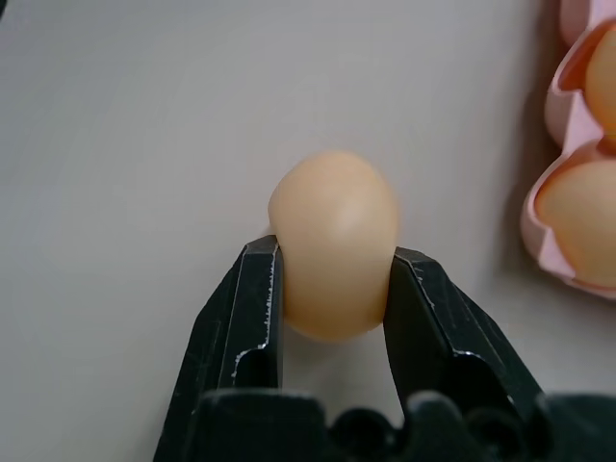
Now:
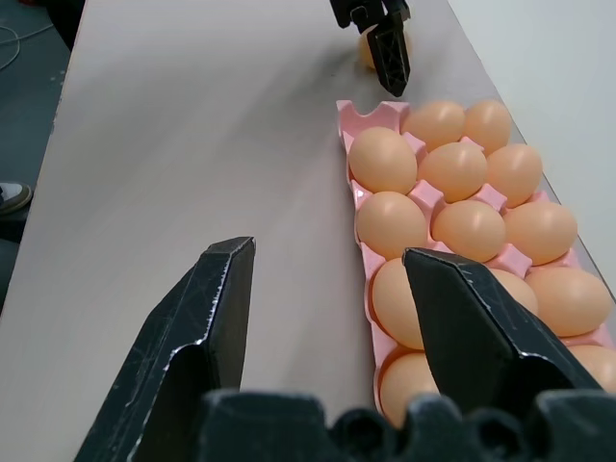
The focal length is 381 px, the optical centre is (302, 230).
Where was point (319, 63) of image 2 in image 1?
out of view
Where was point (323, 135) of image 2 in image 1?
out of view
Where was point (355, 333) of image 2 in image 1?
[506, 139]
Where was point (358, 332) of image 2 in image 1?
[509, 140]
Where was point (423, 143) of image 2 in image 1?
out of view
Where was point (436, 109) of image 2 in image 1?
out of view
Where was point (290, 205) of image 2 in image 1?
out of view
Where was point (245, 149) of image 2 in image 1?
out of view
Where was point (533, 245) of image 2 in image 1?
out of view
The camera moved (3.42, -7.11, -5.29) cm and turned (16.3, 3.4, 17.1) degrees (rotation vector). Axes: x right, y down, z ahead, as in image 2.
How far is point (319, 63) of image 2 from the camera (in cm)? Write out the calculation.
In image 1: out of view, so can't triangulate
Depth ~ 34.5 cm
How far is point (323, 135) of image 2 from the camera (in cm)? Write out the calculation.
In image 1: out of view, so can't triangulate
Depth ~ 29.4 cm
